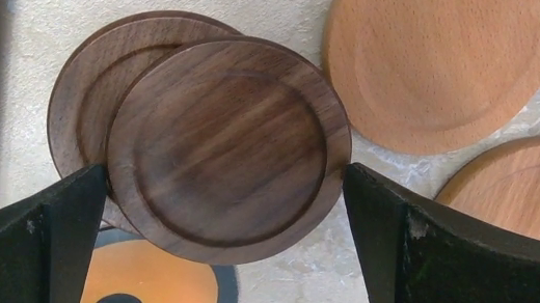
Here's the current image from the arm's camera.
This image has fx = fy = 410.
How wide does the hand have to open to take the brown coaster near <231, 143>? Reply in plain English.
The span of the brown coaster near <231, 143> from edge to edge is 8.6 cm.
